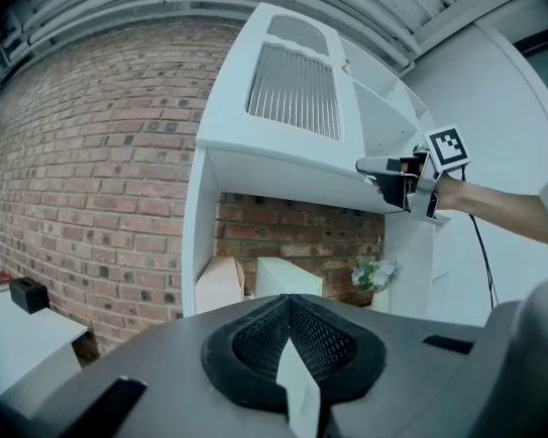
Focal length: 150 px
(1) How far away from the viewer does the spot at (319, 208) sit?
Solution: 59 cm
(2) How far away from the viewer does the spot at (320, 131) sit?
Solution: 25 cm
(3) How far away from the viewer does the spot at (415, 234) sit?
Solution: 44 cm
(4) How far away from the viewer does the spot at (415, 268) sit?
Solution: 42 cm
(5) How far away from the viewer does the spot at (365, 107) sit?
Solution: 39 cm
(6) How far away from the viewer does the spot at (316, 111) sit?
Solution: 25 cm
